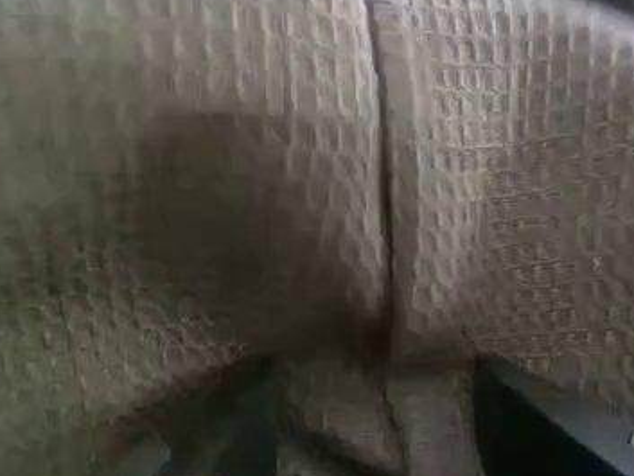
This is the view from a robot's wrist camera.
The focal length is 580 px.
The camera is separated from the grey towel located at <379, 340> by 4 inches.
